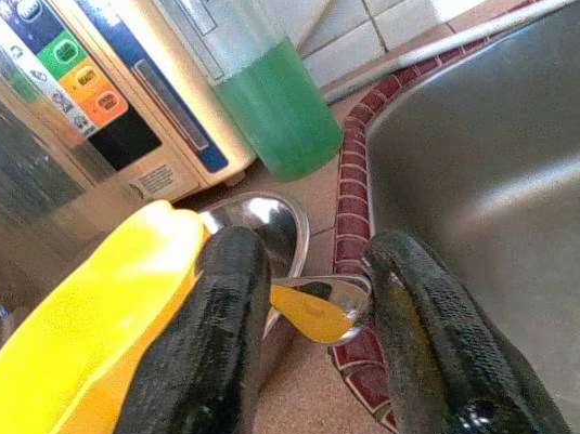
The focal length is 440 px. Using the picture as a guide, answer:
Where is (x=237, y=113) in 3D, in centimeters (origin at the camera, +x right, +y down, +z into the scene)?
(-3.5, -6.9, 28.8)

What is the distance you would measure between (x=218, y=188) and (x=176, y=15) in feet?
0.424

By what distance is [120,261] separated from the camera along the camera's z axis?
21.7 centimetres

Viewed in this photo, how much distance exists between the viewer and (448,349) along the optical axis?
0.209ft

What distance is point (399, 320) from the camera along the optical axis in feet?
0.259

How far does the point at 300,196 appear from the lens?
0.283 m

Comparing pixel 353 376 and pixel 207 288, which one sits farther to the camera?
pixel 353 376

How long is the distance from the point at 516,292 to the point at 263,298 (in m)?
0.306

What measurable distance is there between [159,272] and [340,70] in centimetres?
31.8

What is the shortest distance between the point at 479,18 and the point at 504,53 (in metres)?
0.054

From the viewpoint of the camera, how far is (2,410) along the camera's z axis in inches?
6.37

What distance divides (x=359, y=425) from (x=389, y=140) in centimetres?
25.1

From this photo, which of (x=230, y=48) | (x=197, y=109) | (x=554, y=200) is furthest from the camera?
(x=554, y=200)

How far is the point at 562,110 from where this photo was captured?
1.149 feet

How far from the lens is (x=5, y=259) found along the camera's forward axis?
29.5cm

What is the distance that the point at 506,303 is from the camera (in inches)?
12.78

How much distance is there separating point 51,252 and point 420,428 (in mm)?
321

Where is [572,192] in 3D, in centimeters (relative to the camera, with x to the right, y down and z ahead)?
(23.9, -2.1, 36.6)

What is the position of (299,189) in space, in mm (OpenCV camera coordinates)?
(6, -18, 291)

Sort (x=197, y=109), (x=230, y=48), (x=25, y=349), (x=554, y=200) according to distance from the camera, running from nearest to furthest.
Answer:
(x=25, y=349) → (x=230, y=48) → (x=197, y=109) → (x=554, y=200)

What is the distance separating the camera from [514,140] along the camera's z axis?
367 mm

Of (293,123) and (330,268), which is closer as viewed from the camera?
(330,268)

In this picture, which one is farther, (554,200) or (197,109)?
(554,200)
